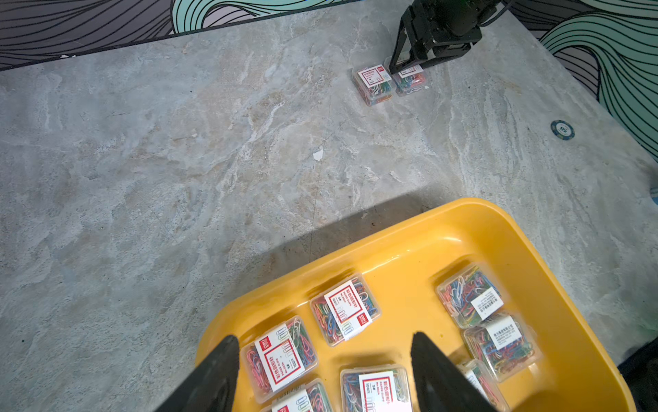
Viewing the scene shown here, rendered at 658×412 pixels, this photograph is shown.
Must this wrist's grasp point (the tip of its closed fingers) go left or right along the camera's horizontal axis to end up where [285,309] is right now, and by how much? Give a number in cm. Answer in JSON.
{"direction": "left", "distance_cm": 4.6}

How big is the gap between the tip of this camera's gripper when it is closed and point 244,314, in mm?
163

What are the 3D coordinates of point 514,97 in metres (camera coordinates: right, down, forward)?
(0.359, -0.200, 0.435)

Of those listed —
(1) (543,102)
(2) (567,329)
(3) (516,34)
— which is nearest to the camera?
(2) (567,329)

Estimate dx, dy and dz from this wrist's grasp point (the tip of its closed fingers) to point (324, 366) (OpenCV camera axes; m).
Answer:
(0.000, 0.111, 0.159)

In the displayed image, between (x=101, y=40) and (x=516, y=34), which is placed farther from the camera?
(x=516, y=34)

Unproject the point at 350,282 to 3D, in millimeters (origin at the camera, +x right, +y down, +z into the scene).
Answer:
(30, 77, 264)

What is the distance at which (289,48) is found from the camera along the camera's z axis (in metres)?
0.429

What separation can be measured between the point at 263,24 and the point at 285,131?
242 millimetres

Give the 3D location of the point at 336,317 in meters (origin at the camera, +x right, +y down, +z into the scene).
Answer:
(0.013, 0.108, 0.249)

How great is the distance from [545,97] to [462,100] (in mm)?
173

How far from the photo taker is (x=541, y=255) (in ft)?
1.076

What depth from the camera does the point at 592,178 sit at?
385mm

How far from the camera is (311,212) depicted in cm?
32.1

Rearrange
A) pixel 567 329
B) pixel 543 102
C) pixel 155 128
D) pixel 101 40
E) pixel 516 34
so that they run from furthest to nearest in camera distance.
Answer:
pixel 516 34 > pixel 543 102 > pixel 101 40 > pixel 155 128 > pixel 567 329

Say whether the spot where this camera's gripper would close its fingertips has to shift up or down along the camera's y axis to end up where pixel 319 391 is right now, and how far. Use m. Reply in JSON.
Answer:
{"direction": "down", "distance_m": 0.116}

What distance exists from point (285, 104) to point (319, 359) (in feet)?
1.143

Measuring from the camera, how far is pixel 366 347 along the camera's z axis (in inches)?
10.39

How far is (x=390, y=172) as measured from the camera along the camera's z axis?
354mm

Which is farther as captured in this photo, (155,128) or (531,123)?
(531,123)

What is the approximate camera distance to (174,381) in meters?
0.241

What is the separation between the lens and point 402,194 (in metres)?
0.344

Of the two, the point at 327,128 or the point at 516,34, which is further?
the point at 516,34

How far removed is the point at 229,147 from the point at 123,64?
23.9cm

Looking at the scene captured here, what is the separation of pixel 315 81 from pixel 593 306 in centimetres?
51.1

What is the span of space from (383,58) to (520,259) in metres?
0.387

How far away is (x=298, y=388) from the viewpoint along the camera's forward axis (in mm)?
231
